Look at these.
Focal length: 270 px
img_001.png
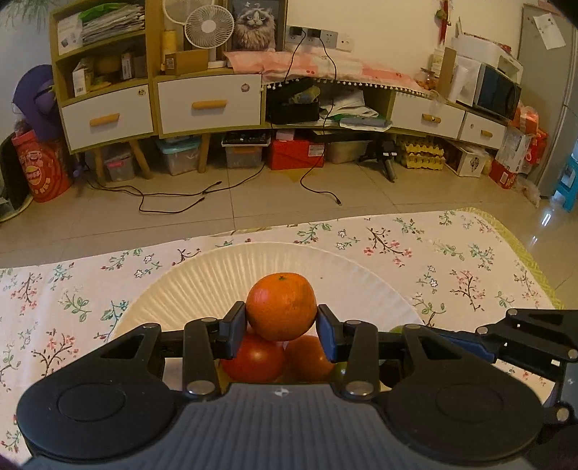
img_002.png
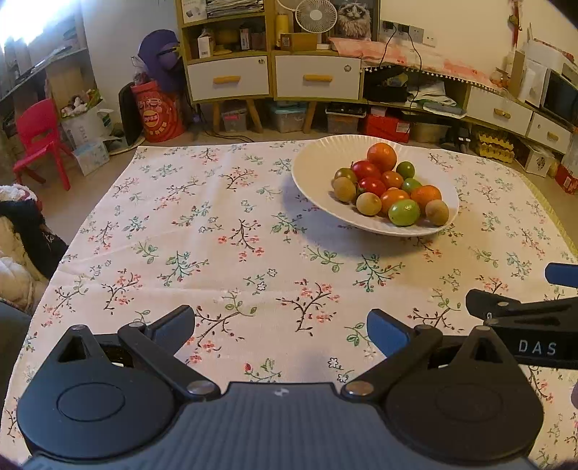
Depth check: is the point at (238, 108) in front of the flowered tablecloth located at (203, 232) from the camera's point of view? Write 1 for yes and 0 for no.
0
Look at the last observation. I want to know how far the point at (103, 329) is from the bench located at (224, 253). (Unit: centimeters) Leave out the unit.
15
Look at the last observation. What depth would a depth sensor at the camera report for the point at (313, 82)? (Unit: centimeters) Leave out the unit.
100
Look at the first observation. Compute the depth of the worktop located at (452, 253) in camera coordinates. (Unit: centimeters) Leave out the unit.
27
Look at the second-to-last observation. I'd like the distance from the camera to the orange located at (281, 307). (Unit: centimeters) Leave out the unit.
13
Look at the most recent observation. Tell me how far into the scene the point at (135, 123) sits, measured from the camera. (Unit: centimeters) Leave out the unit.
119
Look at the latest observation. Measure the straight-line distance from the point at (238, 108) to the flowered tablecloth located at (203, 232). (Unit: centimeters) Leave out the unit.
108
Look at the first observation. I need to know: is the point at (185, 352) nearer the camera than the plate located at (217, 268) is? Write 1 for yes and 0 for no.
1
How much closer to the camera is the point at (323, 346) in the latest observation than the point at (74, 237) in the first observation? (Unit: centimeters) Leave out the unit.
52
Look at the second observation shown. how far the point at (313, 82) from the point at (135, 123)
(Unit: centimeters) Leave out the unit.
94
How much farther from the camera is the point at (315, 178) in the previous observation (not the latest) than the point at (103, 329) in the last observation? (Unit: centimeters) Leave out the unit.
82
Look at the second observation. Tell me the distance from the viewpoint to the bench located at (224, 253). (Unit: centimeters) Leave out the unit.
28
